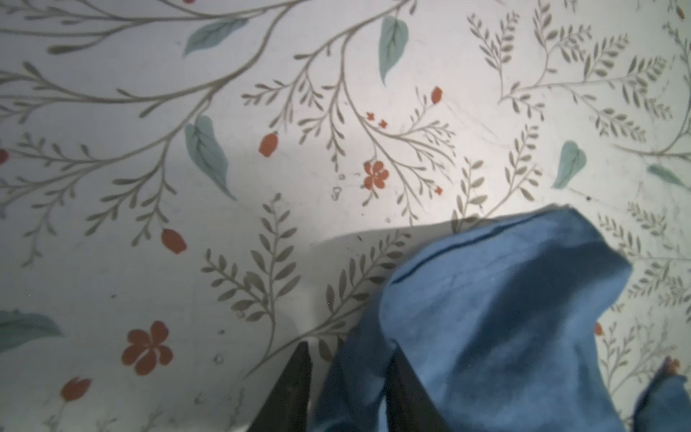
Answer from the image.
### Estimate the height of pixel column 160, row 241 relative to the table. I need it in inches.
About 0.0 in.

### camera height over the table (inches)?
About 4.1 in.

